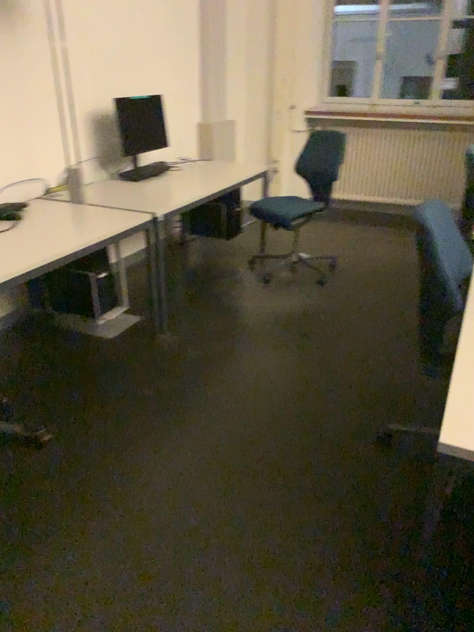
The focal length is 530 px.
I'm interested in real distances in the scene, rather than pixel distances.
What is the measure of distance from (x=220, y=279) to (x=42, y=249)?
5.88 ft

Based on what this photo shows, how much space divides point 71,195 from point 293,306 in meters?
1.53

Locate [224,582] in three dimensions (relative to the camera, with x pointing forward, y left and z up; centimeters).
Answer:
(159, 3, -83)

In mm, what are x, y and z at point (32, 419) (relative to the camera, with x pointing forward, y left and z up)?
(2336, 907, -492)

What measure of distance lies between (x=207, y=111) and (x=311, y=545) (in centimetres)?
406

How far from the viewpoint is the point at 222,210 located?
4.20 m

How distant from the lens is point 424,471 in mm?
1994

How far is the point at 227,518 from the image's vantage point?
182 cm

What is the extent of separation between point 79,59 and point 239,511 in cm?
291

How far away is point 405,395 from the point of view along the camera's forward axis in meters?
2.50

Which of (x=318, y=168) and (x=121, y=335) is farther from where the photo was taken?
(x=318, y=168)

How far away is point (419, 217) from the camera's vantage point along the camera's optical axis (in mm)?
1849

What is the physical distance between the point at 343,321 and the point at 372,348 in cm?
36

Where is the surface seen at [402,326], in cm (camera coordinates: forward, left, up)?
(318, -101, -10)

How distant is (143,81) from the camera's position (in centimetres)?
395

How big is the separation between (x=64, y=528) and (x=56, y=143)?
232cm

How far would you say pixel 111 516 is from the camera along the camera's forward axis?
6.00 feet

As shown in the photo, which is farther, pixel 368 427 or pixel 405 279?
pixel 405 279

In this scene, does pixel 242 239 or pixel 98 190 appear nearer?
pixel 98 190

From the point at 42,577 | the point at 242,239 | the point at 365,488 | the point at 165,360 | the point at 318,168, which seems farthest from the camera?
the point at 242,239

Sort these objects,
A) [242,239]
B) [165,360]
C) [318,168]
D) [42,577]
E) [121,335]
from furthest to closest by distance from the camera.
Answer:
[242,239] > [318,168] > [121,335] > [165,360] > [42,577]

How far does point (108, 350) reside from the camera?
2.89 metres

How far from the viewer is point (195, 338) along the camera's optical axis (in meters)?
3.03
